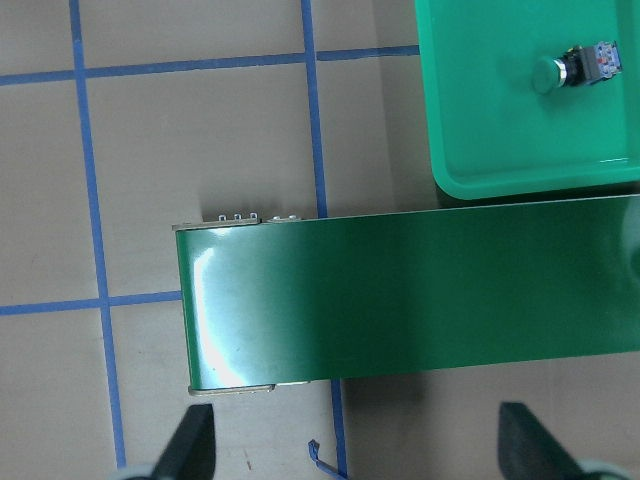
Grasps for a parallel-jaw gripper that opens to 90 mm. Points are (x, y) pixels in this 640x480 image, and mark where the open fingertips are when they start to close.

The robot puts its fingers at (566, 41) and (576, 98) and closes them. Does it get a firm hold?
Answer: Yes

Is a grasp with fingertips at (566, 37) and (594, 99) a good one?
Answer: Yes

